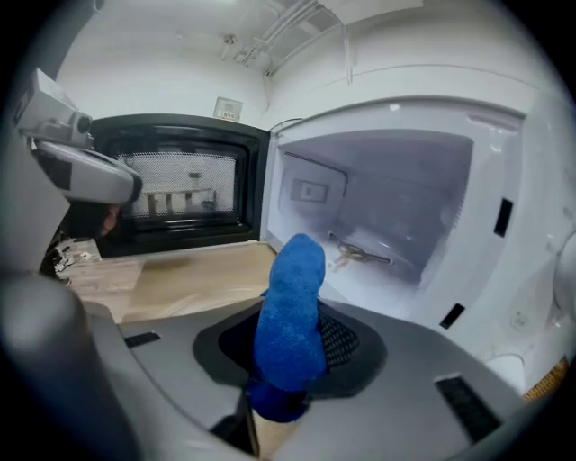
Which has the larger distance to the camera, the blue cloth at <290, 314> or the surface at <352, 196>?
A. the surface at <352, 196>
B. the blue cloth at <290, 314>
A
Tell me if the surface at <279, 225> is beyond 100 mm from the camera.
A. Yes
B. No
A
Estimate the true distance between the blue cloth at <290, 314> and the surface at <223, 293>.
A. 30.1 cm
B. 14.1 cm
B
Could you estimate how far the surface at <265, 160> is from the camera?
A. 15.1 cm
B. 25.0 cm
B
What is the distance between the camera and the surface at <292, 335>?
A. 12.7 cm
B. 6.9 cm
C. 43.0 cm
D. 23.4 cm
B
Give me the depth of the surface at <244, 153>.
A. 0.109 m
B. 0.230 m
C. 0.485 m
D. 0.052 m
B
